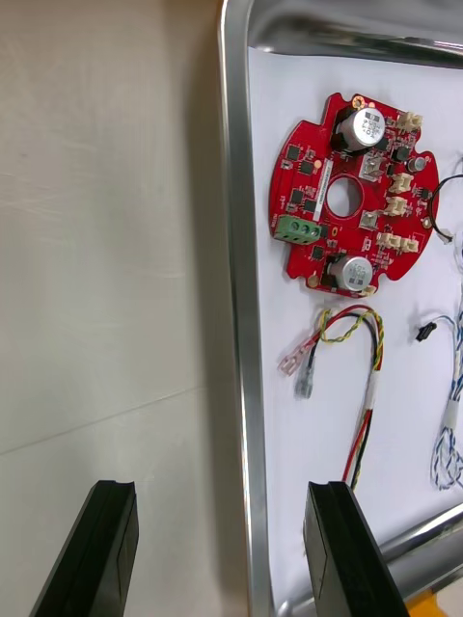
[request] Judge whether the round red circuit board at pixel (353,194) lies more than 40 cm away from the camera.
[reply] No.
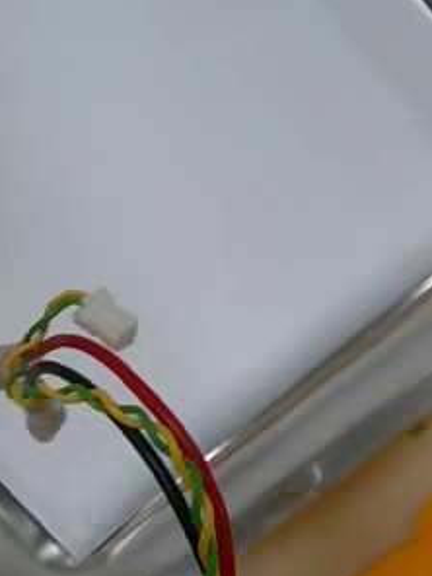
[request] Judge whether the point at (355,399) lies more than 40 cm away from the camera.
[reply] No.
